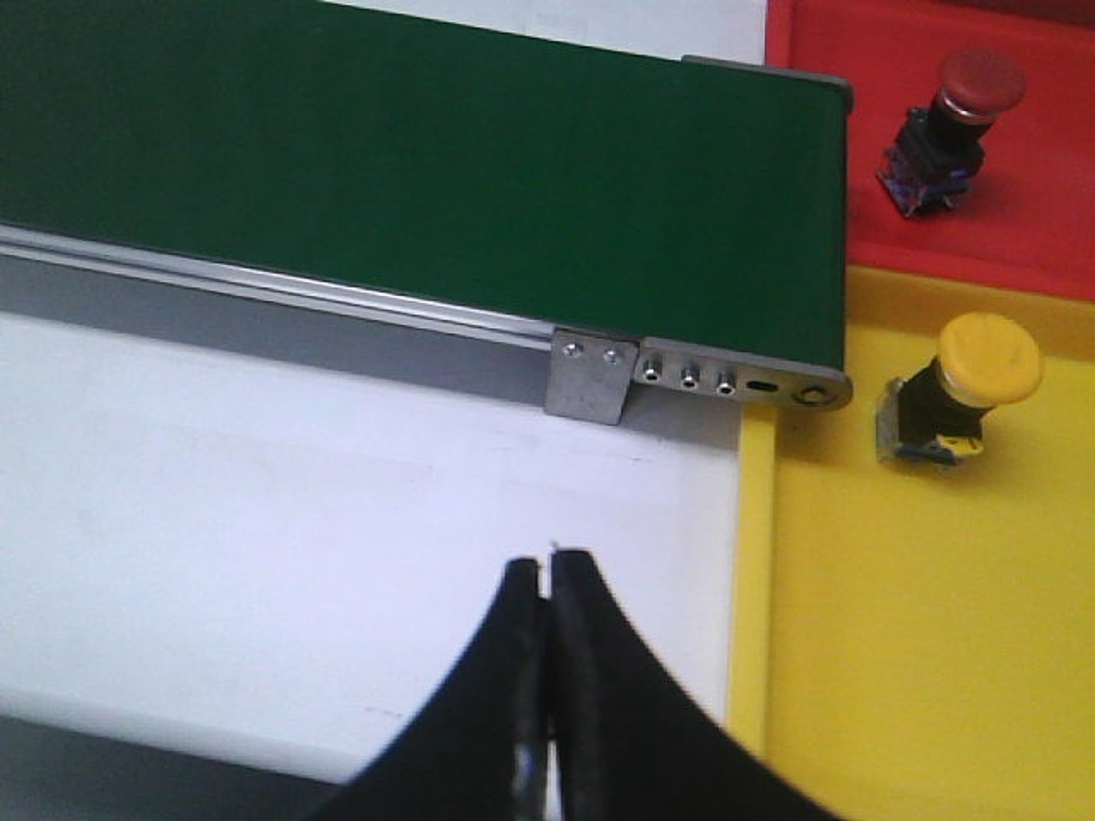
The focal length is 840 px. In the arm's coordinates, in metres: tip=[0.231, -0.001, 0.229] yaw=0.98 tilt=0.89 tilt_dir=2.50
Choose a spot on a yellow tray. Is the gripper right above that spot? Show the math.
Yellow tray: pixel (914, 671)
Spot straight below the gripper: (526, 784)
Gap right in the picture ≈ 0.151 m
Gap up in the picture ≈ 0.039 m
Picture right, in the arm's axes = (cos(yaw), sin(yaw)) = (cos(0.98), sin(0.98)) = (0.557, 0.830)
Picture up, in the arm's axes = (-sin(yaw), cos(yaw)) = (-0.830, 0.557)
Move = gap right × picture right + gap up × picture up = 0.151 × (0.557, 0.830) + 0.039 × (-0.830, 0.557) = (0.052, 0.147) m
Goal = tip + move = (0.231, -0.001) + (0.052, 0.147) = (0.283, 0.146) m
Distance to move = √(0.052² + 0.147²) = 0.156 m
Lined up (within 0.02 m)? 0.156 ≥ 0.02, so no
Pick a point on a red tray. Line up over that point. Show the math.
Red tray: pixel (1020, 231)
Spot straight below the gripper: (526, 784)
Gap right in the picture ≈ 0.254 m
Gap up in the picture ≈ 0.256 m
Picture right, in the arm's axes = (cos(yaw), sin(yaw)) = (cos(0.98), sin(0.98)) = (0.557, 0.830)
Picture up, in the arm's axes = (-sin(yaw), cos(yaw)) = (-0.830, 0.557)
Move = gap right × picture right + gap up × picture up = 0.254 × (0.557, 0.830) + 0.256 × (-0.830, 0.557) = (-0.071, 0.353) m
Goal = tip + move = (0.231, -0.001) + (-0.071, 0.353) = (0.160, 0.352) m
Distance to move = √((-0.071)² + 0.353²) = 0.360 m
Already lined up (within 0.02 m)? 0.360 ≥ 0.02, so no
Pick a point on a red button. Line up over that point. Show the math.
Red button: pixel (982, 81)
Spot straight below the gripper: (526, 784)
Gap right in the picture ≈ 0.201 m
Gap up in the picture ≈ 0.275 m
Picture right, in the arm's axes = (cos(yaw), sin(yaw)) = (cos(0.98), sin(0.98)) = (0.557, 0.830)
Picture up, in the arm's axes = (-sin(yaw), cos(yaw)) = (-0.830, 0.557)
Move = gap right × picture right + gap up × picture up = 0.201 × (0.557, 0.830) + 0.275 × (-0.830, 0.557) = (-0.116, 0.320) m
Goal = tip + move = (0.231, -0.001) + (-0.116, 0.320) = (0.115, 0.319) m
Distance to move = √((-0.116)² + 0.320²) = 0.340 m
Already lined up (within 0.02 m)? 0.340 ≥ 0.02, so no
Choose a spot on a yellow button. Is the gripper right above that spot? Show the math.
Yellow button: pixel (989, 360)
Spot straight below the gripper: (526, 784)
Gap right in the picture ≈ 0.169 m
Gap up in the picture ≈ 0.134 m
Picture right, in the arm's axes = (cos(yaw), sin(yaw)) = (cos(0.98), sin(0.98)) = (0.557, 0.830)
Picture up, in the arm's axes = (-sin(yaw), cos(yaw)) = (-0.830, 0.557)
Move = gap right × picture right + gap up × picture up = 0.169 × (0.557, 0.830) + 0.134 × (-0.830, 0.557) = (-0.017, 0.215) m
Goal = tip + move = (0.231, -0.001) + (-0.017, 0.215) = (0.214, 0.214) m
Distance to move = √((-0.017)² + 0.215²) = 0.216 m
Lined up (within 0.02 m)? 0.216 ≥ 0.02, so no
